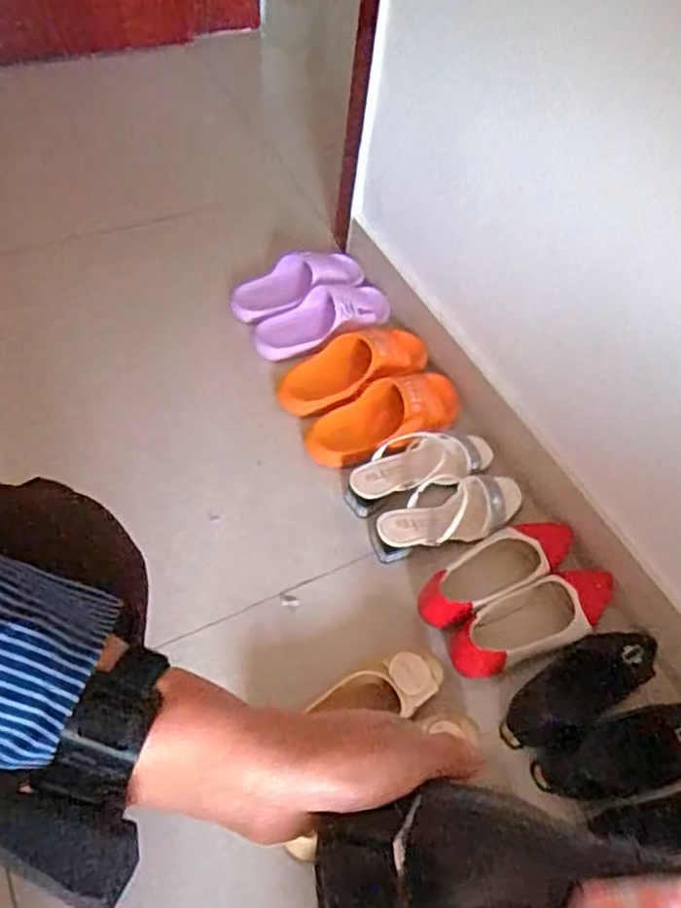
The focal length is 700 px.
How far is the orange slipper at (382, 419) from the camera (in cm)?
106.1
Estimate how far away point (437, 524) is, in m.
0.95
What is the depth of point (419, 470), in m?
0.98
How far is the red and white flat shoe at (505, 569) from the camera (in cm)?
93.7
